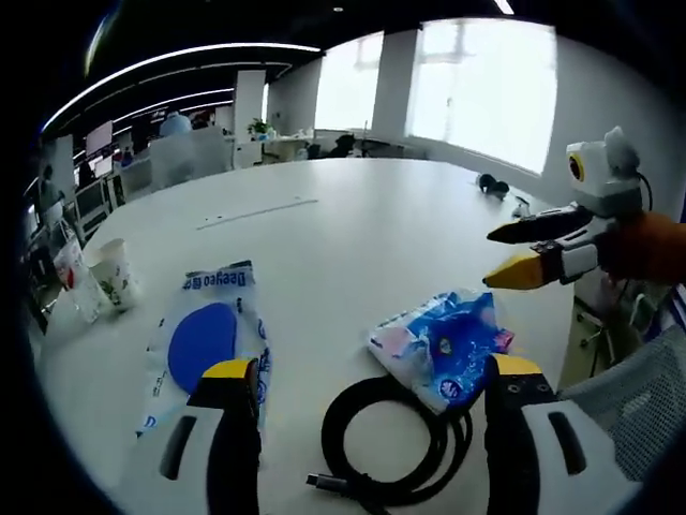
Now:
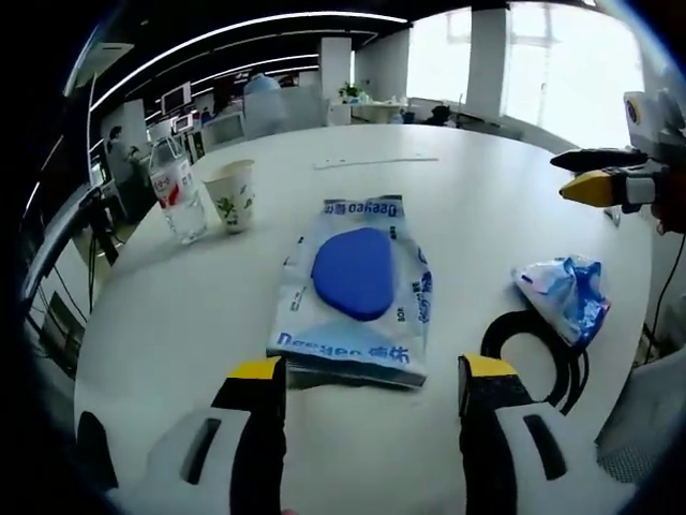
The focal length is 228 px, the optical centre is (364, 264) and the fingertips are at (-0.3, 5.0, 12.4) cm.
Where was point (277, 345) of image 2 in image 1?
[144, 428]
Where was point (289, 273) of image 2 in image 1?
[151, 358]
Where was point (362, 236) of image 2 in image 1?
[211, 313]
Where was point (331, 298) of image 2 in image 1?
[181, 383]
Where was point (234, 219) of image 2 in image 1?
[117, 300]
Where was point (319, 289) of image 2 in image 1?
[173, 374]
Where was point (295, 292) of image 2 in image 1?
[156, 377]
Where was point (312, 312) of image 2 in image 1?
[170, 396]
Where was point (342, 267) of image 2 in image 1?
[191, 350]
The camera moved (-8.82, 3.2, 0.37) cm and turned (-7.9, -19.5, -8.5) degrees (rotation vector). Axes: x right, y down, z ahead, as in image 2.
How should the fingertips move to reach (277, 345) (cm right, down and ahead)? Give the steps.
Same point in image 1: (144, 428)
Lens distortion: too large to triangulate
Depth ~ 13.4 cm
Right of the camera ~ -5.7 cm
Down from the camera ~ 5.3 cm
Offset = (right, down, depth) - fingertips = (-5.7, 5.3, 13.4) - (-0.3, 5.0, 12.4) = (-5.4, 0.3, 1.0) cm
Between the fingers? no
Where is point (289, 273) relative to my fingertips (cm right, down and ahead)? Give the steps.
Same point in image 1: (151, 358)
Lens distortion: too large to triangulate
Depth ~ 19.6 cm
Right of the camera ~ -6.7 cm
Down from the camera ~ 0.8 cm
Offset = (right, down, depth) - fingertips = (-6.7, 0.8, 19.6) - (-0.3, 5.0, 12.4) = (-6.4, -4.2, 7.2) cm
Between the fingers? no
